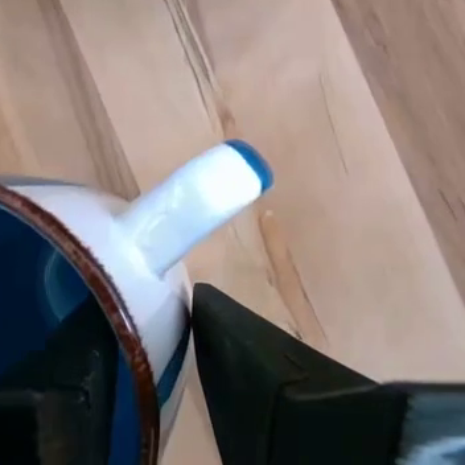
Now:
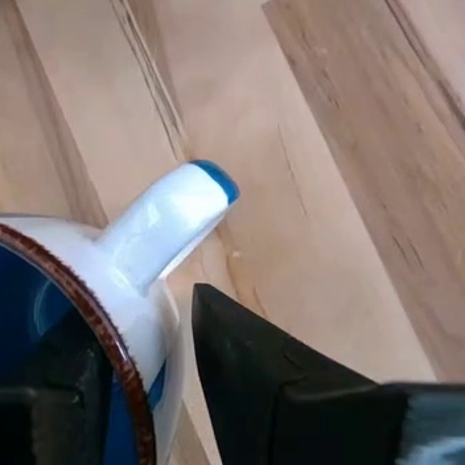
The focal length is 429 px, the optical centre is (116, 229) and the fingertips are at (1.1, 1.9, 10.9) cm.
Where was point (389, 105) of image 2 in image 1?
[444, 47]
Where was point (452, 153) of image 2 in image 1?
out of view
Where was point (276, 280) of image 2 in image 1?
[311, 241]
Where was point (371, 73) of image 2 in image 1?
[427, 11]
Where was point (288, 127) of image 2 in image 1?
[330, 76]
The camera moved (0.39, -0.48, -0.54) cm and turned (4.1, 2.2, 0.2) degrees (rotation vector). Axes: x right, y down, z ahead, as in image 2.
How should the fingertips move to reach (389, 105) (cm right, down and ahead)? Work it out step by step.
In image 1: (444, 47)
Lens distortion: small
Without the rotation = (444, 47) rotated by (-4.1, -2.2, -0.2) degrees = (410, 86)
Parallax in x = 410 − 389 = 21 px
Pixels from centre = 410 − 116 = 294 px
Depth = (focal length × move right − pixels from centre × move ahead) / parallax = (429 × 0.39 − 294 × (-0.54)) / 21 = (167.31 − (-158.76)) / 21 = 326.07 / 21 = 15.5 cm
Right of the camera ≈ 10.0 cm
Down from the camera ≈ -4.6 cm
From the fingertips = (right, down, depth) − fingertips = (10.0, -4.6, 15.5) − (1.1, 1.9, 10.9) = (8.9, -6.5, 4.6) cm
Between the fingers? no
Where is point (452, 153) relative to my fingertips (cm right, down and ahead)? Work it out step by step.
In image 1: out of view, so can't triangulate
Depth ≈ 14.5 cm
Right of the camera = (x − centre x) × depth / focal length = (452 − 116) × 14.5 / 429 = 11.4 cm
Down from the camera = (y − centre y) × depth / focal length = (153 − 229) × 14.5 / 429 = -2.6 cm
From the fingertips = (right, down, depth) − fingertips = (11.4, -2.6, 14.5) − (1.1, 1.9, 10.9) = (10.3, -4.5, 3.6) cm
Between the fingers? no
